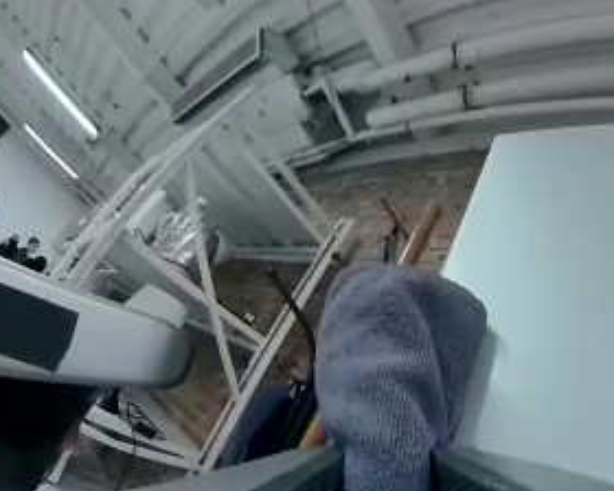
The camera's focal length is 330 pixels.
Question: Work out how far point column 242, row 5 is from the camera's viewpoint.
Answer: Approximately 179.1 cm.

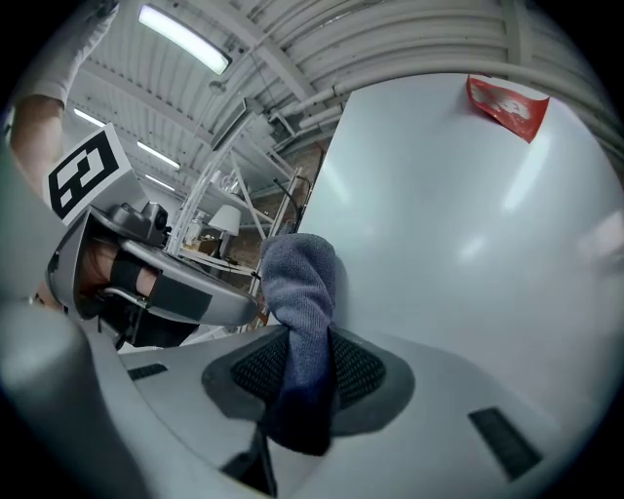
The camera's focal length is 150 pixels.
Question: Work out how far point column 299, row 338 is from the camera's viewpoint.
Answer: Approximately 8.3 cm.

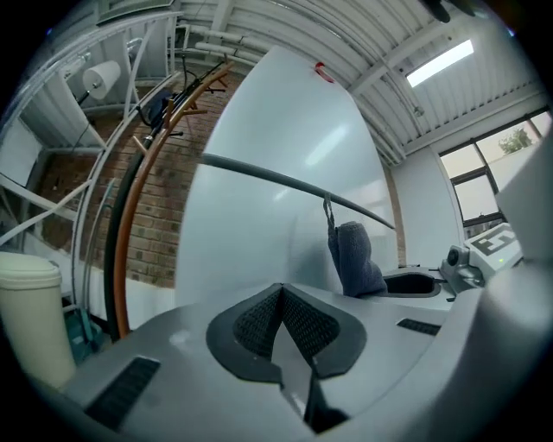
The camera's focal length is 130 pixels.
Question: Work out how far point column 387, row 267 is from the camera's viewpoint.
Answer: Approximately 27.5 cm.

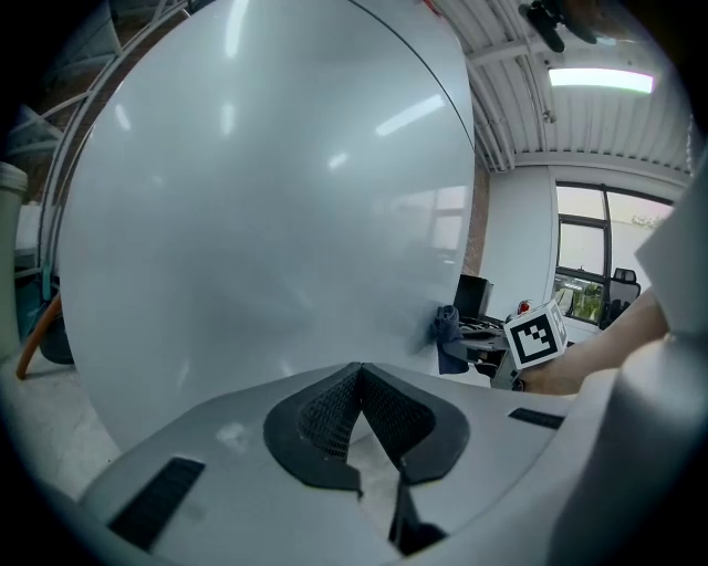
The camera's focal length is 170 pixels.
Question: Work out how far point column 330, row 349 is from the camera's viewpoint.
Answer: Approximately 15.4 cm.

